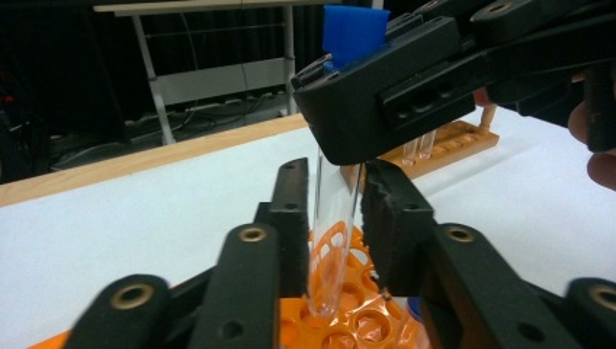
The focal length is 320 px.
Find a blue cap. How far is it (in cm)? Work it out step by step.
Position in the image: (356, 25)
Opposite edges: (324, 37), (384, 39)
Apparent span = √((384 − 324)² + (39 − 37)²) = 60 px
Physical span ≈ 1.5 cm
Distance from the camera = focal length × physical span / apparent span = 320 × 1.5 / 60 = 8.0 cm
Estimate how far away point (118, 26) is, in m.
1.753
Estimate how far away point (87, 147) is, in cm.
177.8
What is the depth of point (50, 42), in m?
1.363
